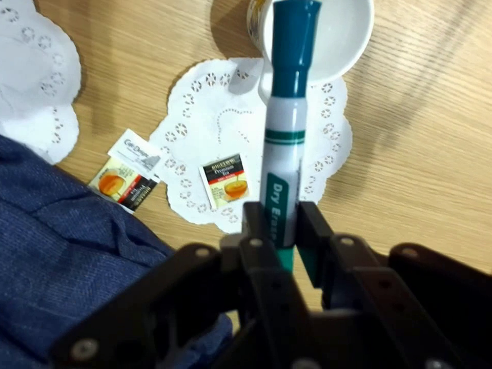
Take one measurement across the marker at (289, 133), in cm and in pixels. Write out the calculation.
True size ≈ 1.6 cm
Edge pixels: (265, 131), (304, 135)
Apparent size = √((304 − 265)² + (135 − 131)²) = 39 px
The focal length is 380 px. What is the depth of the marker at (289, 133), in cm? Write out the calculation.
Depth = focal length × true size ÷ apparent size = 380 × 1.6 ÷ 39 = 15.6 cm
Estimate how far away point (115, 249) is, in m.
0.447
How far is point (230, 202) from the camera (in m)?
0.474
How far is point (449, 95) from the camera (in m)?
0.461
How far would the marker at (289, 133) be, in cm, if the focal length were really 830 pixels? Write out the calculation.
Depth = focal length × true size ÷ apparent size = 830 × 1.6 ÷ 39 = 34.1 cm
